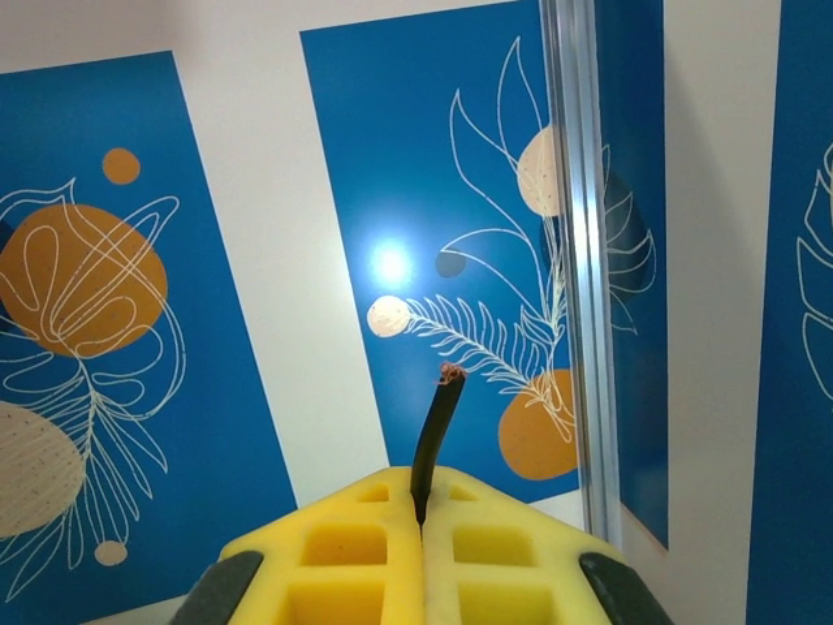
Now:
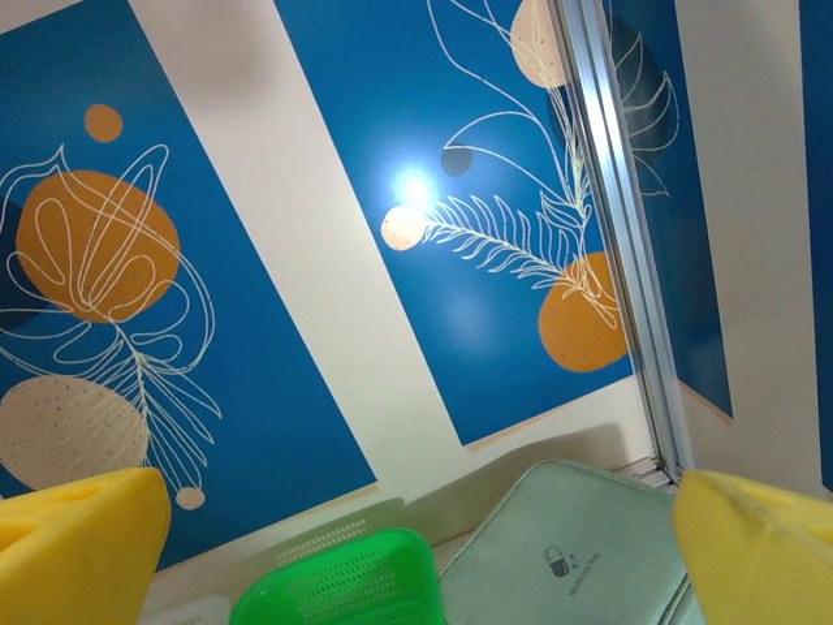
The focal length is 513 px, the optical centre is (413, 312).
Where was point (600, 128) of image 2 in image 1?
[584, 260]
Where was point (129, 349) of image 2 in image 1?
[87, 387]
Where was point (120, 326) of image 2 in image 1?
[84, 362]
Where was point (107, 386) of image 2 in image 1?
[53, 421]
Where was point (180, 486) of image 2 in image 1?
[103, 538]
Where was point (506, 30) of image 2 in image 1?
[515, 160]
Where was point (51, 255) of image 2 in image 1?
[31, 280]
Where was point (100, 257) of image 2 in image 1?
[83, 291]
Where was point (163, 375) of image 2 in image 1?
[116, 419]
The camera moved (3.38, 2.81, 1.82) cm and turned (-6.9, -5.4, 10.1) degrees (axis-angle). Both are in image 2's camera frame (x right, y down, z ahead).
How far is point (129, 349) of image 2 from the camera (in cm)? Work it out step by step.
Match in image 1: (87, 387)
Lens distortion: small
With the camera's turn undone = (87, 387) rotated by (6.9, 5.4, -10.1) degrees = (167, 371)
Shift in x = 167 − 129 = 38 px
Pixels from centre = 167 − 413 = -246 px
Depth = (focal length × move right − pixels from centre × move ahead) / shift = (513 × 3.38 − (-246) × 1.82) / 38 = (1733.94 − (-447.72)) / 38 = 2181.66 / 38 = 57.4 cm
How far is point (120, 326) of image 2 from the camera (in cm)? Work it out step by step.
Match in image 1: (84, 362)
Lens distortion: small
With the camera's turn undone = (84, 362) rotated by (6.9, 5.4, -10.1) degrees = (159, 349)
Shift in x = 159 − 120 = 39 px
Pixels from centre = 159 − 413 = -254 px
Depth = (focal length × move right − pixels from centre × move ahead) / shift = (513 × 3.38 − (-254) × 1.82) / 39 = (1733.94 − (-462.28)) / 39 = 2196.22 / 39 = 56.3 cm
